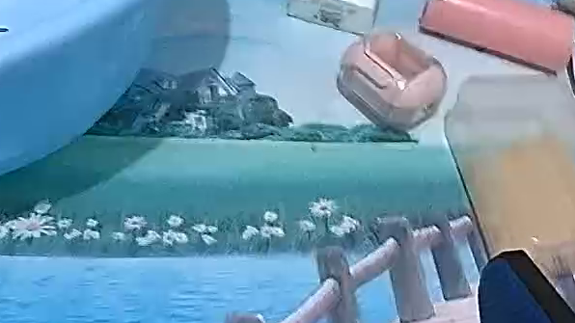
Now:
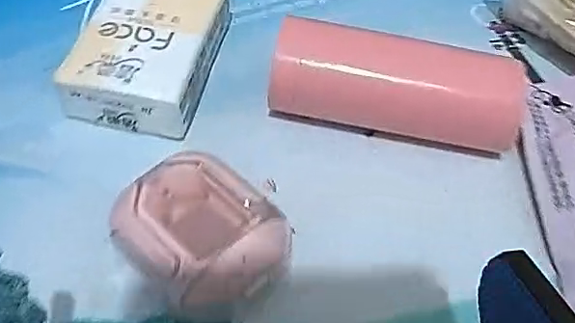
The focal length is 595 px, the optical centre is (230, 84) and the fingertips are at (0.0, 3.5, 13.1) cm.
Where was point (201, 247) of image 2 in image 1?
[403, 73]
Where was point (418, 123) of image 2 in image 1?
[512, 46]
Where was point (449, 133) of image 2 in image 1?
[529, 55]
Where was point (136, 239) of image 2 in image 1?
[364, 68]
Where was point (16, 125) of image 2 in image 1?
[250, 15]
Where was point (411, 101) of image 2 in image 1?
[510, 32]
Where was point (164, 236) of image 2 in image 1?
[381, 66]
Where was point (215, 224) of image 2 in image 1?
[407, 67]
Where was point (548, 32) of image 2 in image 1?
out of view
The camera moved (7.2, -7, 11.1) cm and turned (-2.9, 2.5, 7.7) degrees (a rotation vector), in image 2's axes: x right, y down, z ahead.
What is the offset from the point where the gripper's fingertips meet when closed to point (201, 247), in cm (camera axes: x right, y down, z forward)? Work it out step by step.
Same point in image 1: (403, 73)
Lens distortion: small
Without the rotation = (403, 73) rotated by (2.9, -2.5, -7.7) degrees = (371, 22)
Shift in y = 22 - 247 = -225 px
Pixels from centre = 22 - 84 = -62 px
Depth = (focal length × move down - pixels from centre × move ahead) / shift = (595 × (-7) - (-62) × 11.1) / (-225) = (-4165 - (-688.2)) / (-225) = -3476.8 / (-225) = 15.5 cm
Right of the camera = (x - centre x) × depth / focal length = (201 - 230) × 15.5 / 595 = -0.8 cm
Down from the camera = (y - centre y) × depth / focal length = (247 - 84) × 15.5 / 595 = 4.2 cm
Offset = (right, down, depth) - fingertips = (-0.8, 4.2, 15.5) - (0.0, 3.5, 13.1) = (-0.8, 0.7, 2.4) cm
Between the fingers? no
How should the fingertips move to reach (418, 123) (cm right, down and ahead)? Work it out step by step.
Same point in image 1: (512, 46)
Lens distortion: too large to triangulate
Depth by eye ≈ 19.2 cm
Right of the camera ≈ 6.3 cm
Down from the camera ≈ 1.3 cm
Offset = (right, down, depth) - fingertips = (6.3, 1.3, 19.2) - (0.0, 3.5, 13.1) = (6.3, -2.2, 6.1) cm
Between the fingers? no
